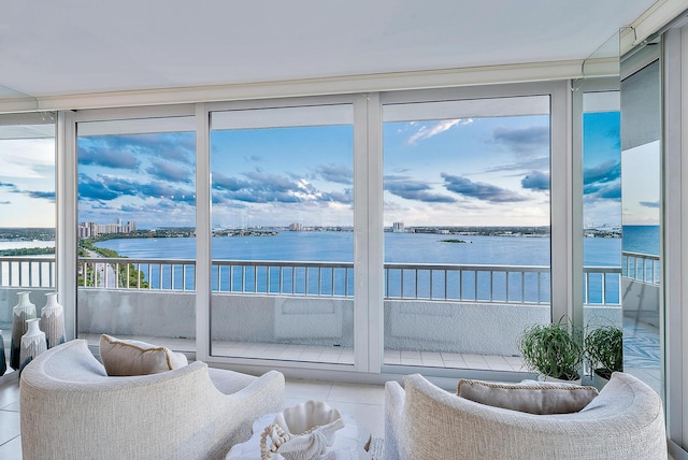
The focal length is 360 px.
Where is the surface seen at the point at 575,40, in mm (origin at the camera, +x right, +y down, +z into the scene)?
(1483, -1214, 2314)

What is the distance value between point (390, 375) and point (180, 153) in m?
2.74

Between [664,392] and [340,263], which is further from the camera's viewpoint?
[340,263]

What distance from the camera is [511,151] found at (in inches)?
114

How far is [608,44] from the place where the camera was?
7.77 ft

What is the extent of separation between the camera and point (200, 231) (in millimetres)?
3254

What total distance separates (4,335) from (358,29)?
3789mm

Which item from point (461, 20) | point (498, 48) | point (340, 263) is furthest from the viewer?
point (340, 263)

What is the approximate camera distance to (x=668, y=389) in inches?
81.5

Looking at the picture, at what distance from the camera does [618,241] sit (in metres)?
2.44

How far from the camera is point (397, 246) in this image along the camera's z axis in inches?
120

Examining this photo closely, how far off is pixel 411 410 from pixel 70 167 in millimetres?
3855

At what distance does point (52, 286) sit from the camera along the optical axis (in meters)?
3.46

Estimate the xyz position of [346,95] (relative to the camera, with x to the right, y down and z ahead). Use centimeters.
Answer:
(2, -112, 302)

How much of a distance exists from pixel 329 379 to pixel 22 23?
10.3ft

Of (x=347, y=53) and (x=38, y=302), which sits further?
(x=38, y=302)

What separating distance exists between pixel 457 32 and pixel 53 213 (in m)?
3.83

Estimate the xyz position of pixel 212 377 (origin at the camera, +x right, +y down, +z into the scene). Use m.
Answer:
(-0.78, 0.87, 2.14)

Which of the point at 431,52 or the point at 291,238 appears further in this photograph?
the point at 291,238

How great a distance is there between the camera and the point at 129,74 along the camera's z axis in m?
2.76

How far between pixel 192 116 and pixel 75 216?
1530 mm

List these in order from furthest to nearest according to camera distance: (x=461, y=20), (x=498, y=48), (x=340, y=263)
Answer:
1. (x=340, y=263)
2. (x=498, y=48)
3. (x=461, y=20)

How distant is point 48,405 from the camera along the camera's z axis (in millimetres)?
1304
